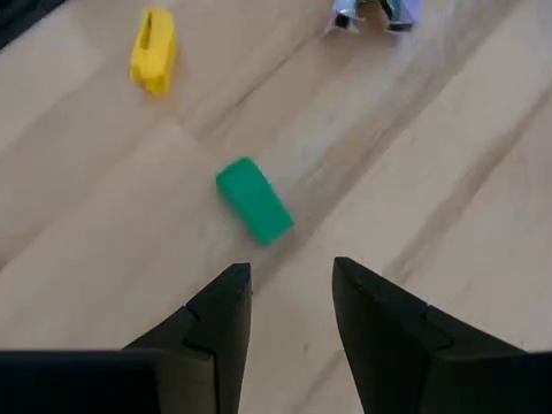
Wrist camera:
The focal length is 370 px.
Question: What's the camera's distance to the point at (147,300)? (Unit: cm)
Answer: 16.7 centimetres.

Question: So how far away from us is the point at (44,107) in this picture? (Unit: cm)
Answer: 18.5 centimetres.

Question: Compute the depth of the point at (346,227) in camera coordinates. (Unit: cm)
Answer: 18.6 centimetres.

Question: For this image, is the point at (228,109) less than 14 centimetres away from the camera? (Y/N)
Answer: N.

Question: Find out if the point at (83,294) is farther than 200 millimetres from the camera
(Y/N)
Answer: N.

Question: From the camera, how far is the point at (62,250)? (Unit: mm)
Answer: 169 millimetres.

